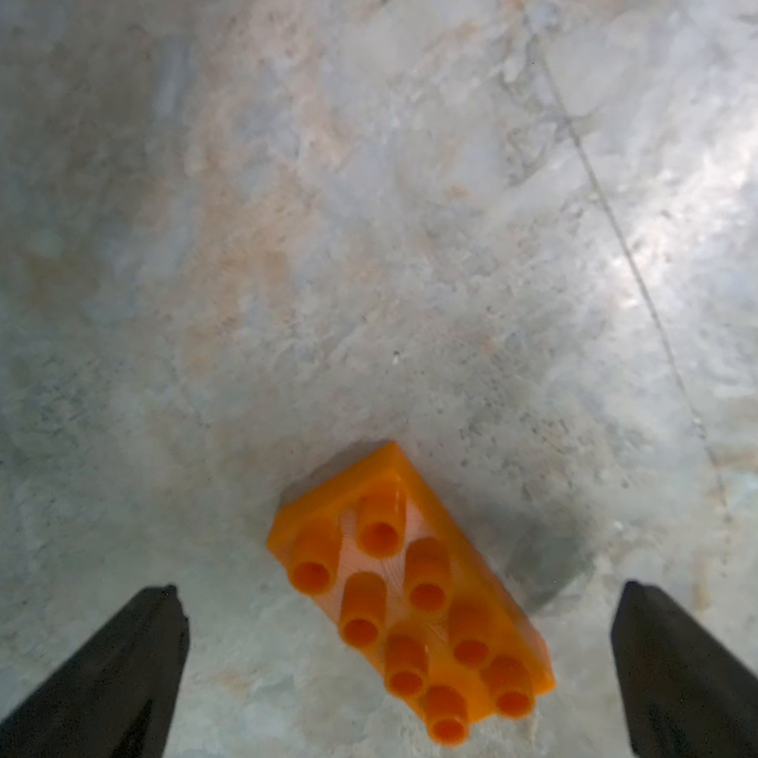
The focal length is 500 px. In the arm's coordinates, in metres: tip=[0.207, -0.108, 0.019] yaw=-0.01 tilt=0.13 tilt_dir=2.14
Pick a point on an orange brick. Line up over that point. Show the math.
Orange brick: pixel (409, 590)
Spot straight below the gripper: (397, 592)
Gap right in the picture ≈ 0.002 m
Gap up in the picture ≈ 0.002 m
Picture right, in the arm's axes = (cos(yaw), sin(yaw)) = (cos(-0.01), sin(-0.01)) = (1.000, -0.010)
Picture up, in the arm's axes = (-sin(yaw), cos(yaw)) = (0.010, 1.000)
Move = gap right × picture right + gap up × picture up = 0.002 × (1.000, -0.010) + 0.002 × (0.010, 1.000) = (0.002, 0.002) m
New position = tip + move = (0.207, -0.108) + (0.002, 0.002) = (0.209, -0.106) m
Length of the move = √(0.002² + 0.002²) = 0.003 m
Lined up already (within 0.02 m)? 0.003 < 0.02, so yes
